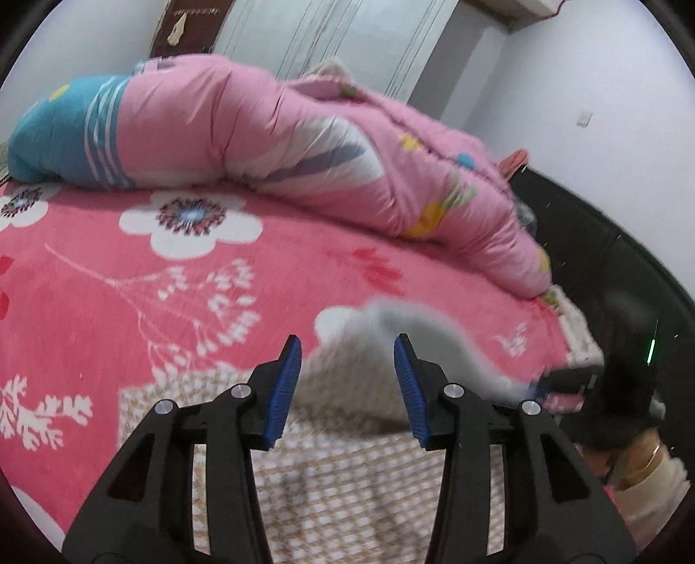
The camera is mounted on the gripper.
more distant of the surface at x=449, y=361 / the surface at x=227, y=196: The surface at x=227, y=196.
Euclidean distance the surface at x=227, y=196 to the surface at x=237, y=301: 29cm.
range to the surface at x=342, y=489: 14cm.
